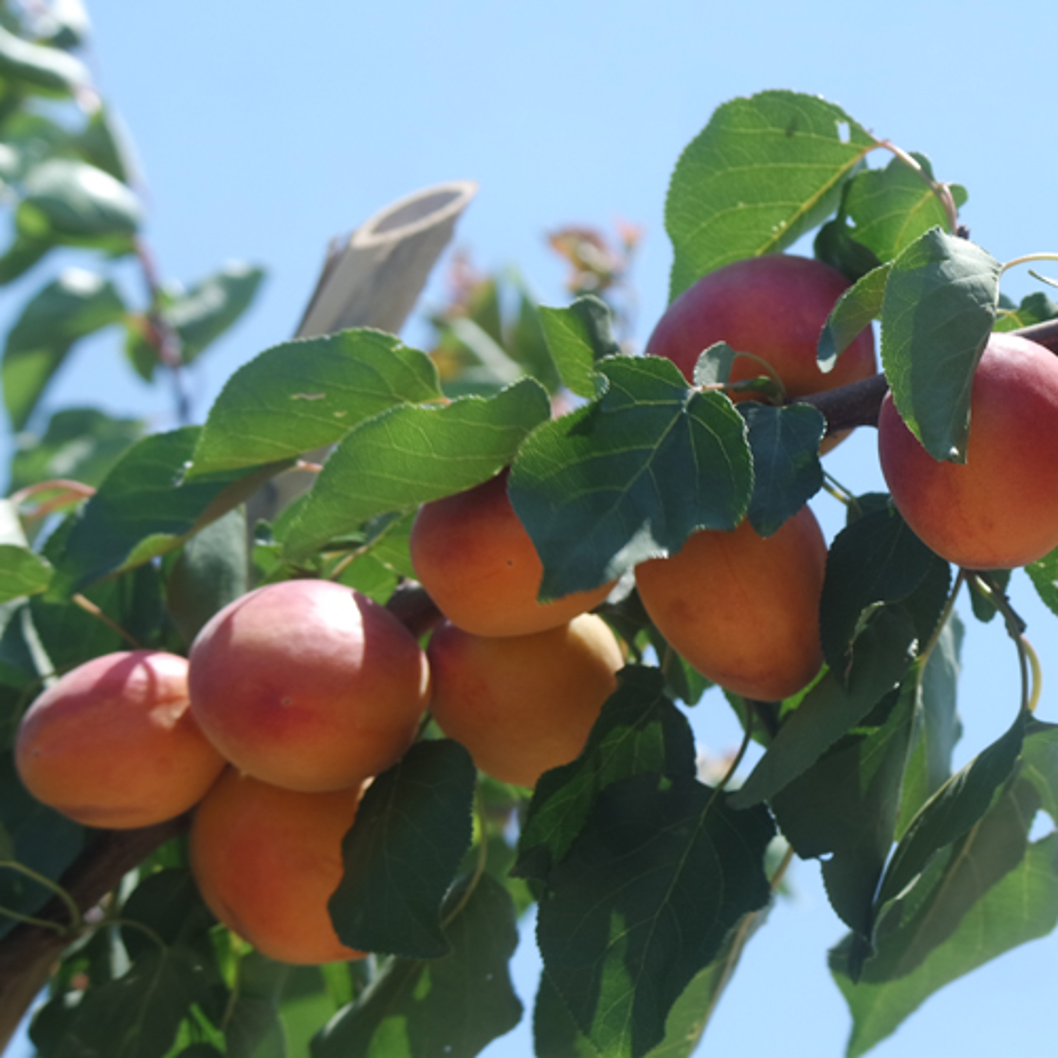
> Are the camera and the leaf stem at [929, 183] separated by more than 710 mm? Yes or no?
no
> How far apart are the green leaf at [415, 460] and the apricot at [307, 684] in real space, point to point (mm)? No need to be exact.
roughly 59 mm
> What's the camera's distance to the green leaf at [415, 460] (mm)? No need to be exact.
roughly 385 mm
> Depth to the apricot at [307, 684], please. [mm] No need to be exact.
roughly 409 mm
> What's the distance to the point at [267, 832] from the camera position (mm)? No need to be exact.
roughly 435 mm
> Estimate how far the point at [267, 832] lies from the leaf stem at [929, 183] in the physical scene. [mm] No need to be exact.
roughly 213 mm
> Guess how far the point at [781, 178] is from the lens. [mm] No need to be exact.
roughly 457 mm
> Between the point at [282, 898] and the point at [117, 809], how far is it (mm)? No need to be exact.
roughly 43 mm
